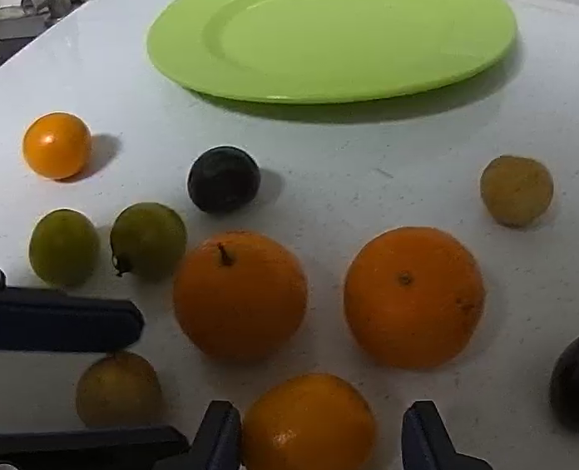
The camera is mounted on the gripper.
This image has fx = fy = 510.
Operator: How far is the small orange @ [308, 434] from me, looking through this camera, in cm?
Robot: approx. 11.1 centimetres
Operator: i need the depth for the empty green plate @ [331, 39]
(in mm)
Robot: approx. 288 millimetres
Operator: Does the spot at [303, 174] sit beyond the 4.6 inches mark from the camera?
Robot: yes
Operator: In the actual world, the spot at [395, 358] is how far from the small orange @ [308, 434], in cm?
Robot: approx. 3.7 centimetres
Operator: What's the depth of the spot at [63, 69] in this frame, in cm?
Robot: approx. 32.4 centimetres
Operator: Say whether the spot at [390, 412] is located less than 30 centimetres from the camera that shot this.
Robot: yes
